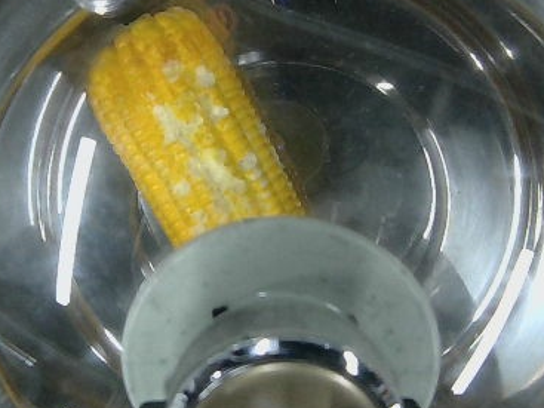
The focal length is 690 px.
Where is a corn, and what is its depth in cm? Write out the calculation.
Position in the image: (180, 119)
Opposite edges: (126, 165), (251, 100)
Size in pixels = sqrt((251 - 126)^2 + (165 - 100)^2) = 141 px
True size ≈ 4.8 cm
Depth = focal length * true size / size in pixels = 690 * 4.8 / 141 = 23.5 cm
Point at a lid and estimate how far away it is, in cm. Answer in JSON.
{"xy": [439, 30], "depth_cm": 24.1}
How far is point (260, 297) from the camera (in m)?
0.149
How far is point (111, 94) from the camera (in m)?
0.226
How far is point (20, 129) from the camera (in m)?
0.234
